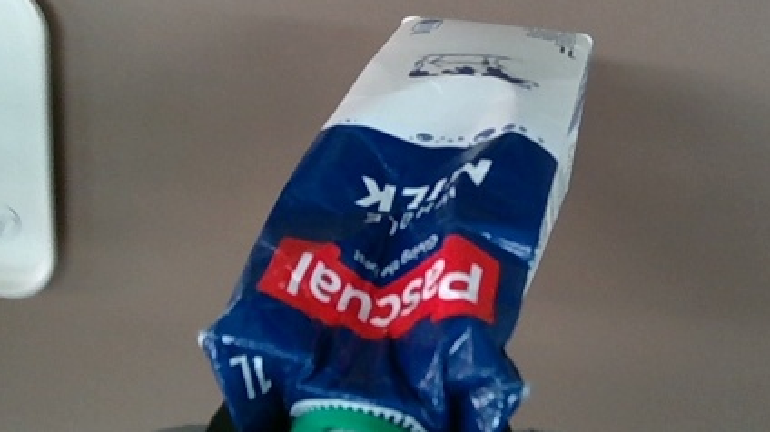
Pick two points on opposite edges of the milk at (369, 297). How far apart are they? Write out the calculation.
Real span: about 4.9 cm
Edges: (243, 270), (515, 328)
Apparent span = sqrt((515 - 243)^2 + (328 - 270)^2) = 278 px
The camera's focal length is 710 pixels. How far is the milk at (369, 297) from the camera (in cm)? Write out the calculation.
Depth = focal length * real span / apparent span = 710 * 4.9 / 278 = 12.5 cm
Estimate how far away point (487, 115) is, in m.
0.176
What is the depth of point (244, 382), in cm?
11.6
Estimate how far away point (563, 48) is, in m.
0.242
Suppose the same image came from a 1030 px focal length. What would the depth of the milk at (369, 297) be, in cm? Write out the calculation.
Depth = focal length * real span / apparent span = 1030 * 4.9 / 278 = 18.2 cm
